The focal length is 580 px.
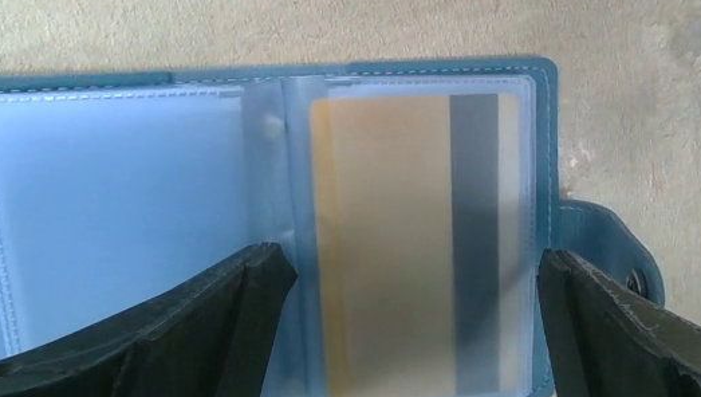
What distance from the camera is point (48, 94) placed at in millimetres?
146

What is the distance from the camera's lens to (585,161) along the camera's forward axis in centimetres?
16.5

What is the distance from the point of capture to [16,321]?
0.516ft

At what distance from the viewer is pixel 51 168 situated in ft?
0.49

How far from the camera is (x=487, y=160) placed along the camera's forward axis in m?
0.16

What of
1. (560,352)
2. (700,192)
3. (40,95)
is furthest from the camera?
(700,192)

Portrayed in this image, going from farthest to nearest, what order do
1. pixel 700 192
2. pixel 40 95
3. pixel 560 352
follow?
pixel 700 192 > pixel 40 95 > pixel 560 352

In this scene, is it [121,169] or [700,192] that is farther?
[700,192]

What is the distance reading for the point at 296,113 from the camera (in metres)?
0.15

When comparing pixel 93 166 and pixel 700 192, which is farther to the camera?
pixel 700 192

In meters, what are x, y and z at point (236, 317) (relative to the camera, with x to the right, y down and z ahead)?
(-0.022, 0.023, 0.122)

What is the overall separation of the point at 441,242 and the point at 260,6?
3.08 inches

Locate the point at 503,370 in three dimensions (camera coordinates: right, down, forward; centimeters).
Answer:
(4.6, 5.2, 17.2)

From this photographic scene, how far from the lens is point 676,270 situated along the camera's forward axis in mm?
177

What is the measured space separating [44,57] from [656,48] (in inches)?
6.42

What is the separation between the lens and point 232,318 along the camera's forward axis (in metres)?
0.12

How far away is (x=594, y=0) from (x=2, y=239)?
166mm

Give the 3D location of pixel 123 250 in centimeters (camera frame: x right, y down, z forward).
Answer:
(-5.5, 1.2, 15.5)

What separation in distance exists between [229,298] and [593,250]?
0.348 ft

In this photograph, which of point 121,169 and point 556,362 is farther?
point 121,169

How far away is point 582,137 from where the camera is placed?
164mm

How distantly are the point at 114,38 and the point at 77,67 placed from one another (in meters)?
0.01

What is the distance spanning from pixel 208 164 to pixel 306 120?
2.7 cm
